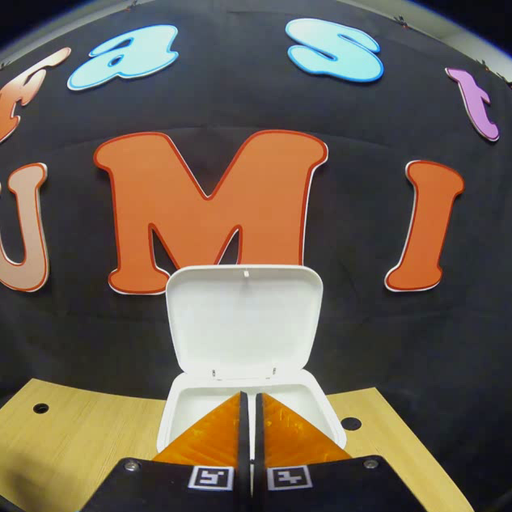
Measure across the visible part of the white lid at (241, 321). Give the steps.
Actual size ≈ 20.5 cm
Opposite edges: (169, 321), (317, 321)
Size in pixels = 317 - 169 = 148 px
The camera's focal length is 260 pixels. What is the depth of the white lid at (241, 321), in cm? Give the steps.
Distance = focal length · actual size / size in pixels = 260 · 20.5 / 148 = 36.0 cm
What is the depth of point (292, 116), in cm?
32.3
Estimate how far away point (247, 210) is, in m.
0.38
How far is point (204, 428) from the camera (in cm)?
10.2
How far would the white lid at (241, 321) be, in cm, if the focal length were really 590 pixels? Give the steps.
Distance = focal length · actual size / size in pixels = 590 · 20.5 / 148 = 81.7 cm
